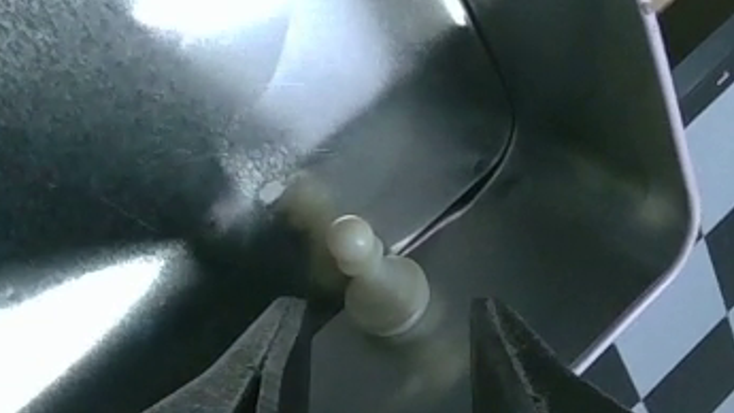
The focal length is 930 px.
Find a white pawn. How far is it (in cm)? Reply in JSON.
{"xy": [390, 290], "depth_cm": 16.5}
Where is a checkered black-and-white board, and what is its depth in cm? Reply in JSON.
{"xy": [728, 365], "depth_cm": 24.6}
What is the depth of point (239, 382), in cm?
10.1
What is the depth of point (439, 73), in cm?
16.7
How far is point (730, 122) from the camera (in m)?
0.201
